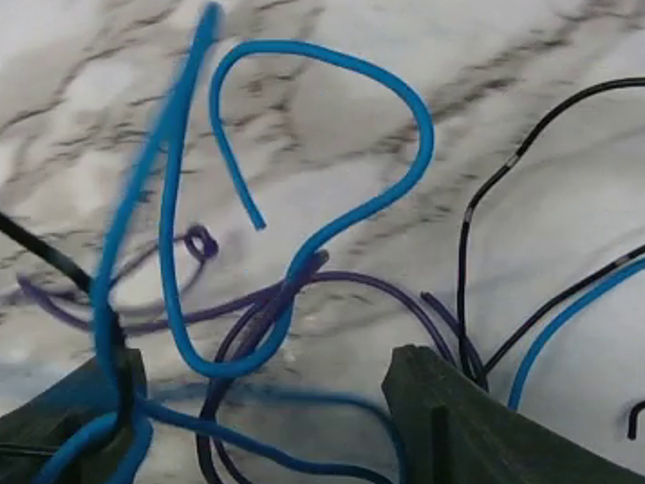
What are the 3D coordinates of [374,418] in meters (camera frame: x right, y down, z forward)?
(0.011, 0.039, 0.155)

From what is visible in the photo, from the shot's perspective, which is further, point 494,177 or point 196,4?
point 196,4

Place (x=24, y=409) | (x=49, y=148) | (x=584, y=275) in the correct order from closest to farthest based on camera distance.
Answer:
(x=24, y=409)
(x=584, y=275)
(x=49, y=148)

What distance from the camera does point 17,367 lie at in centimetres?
18.4

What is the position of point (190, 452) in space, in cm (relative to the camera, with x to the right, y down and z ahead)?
(-3.1, 5.0, 16.6)

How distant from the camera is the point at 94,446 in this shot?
0.354ft

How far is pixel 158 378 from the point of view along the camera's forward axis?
172 mm

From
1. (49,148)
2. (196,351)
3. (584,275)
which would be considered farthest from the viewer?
(49,148)

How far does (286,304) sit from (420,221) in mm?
36

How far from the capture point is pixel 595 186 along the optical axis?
0.148m

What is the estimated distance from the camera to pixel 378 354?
6.16 inches

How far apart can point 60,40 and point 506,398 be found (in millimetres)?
149

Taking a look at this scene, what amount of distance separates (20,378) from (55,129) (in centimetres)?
6.8

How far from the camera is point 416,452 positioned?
0.412ft

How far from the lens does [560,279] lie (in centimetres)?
14.7

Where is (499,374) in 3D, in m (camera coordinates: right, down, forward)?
(0.037, 0.028, 0.148)

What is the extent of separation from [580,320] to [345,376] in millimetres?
51

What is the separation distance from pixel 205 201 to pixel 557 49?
8.7 centimetres

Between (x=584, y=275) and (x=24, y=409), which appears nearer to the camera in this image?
(x=24, y=409)

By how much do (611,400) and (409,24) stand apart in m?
0.093

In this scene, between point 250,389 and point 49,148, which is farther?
point 49,148

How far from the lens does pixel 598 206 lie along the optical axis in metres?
0.147

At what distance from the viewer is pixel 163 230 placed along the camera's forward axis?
0.175 metres
